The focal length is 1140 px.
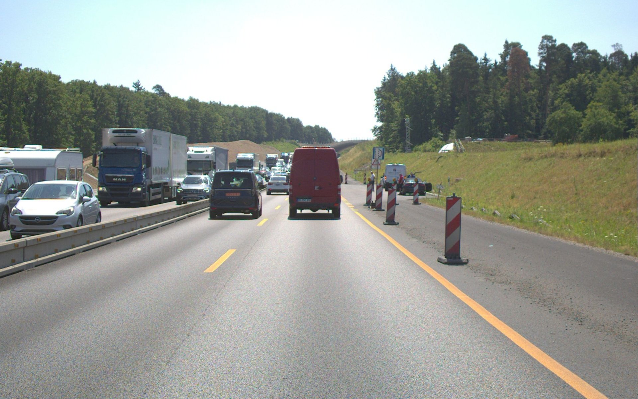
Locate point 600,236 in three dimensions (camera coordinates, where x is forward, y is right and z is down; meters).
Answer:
(31.14, 7.77, 1.12)

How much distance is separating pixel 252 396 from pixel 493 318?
518cm

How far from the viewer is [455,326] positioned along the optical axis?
12009 mm

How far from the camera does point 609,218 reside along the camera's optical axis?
3878 centimetres

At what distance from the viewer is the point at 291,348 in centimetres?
1037

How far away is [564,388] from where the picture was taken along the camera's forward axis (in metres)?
8.48

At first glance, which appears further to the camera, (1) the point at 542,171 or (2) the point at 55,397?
(1) the point at 542,171

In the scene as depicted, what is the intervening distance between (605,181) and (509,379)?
129ft

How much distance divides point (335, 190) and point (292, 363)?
32278mm

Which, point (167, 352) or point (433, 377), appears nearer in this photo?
point (433, 377)

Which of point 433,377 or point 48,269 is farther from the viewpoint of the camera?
point 48,269

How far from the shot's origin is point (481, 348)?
10.5m

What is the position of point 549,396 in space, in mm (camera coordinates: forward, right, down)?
(8202, 1673, 1435)

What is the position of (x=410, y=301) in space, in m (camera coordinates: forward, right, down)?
(14.32, 1.18, 1.33)

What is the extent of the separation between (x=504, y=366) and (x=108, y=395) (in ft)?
10.9

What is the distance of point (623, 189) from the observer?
139 feet

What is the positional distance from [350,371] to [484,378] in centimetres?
106

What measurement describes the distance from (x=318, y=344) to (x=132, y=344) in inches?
68.7

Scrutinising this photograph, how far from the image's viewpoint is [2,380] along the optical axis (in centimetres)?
862

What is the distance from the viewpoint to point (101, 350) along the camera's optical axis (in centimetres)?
1022

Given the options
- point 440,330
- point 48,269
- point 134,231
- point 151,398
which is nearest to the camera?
point 151,398

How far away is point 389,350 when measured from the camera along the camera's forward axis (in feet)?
33.6

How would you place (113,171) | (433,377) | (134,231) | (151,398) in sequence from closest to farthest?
(151,398), (433,377), (134,231), (113,171)
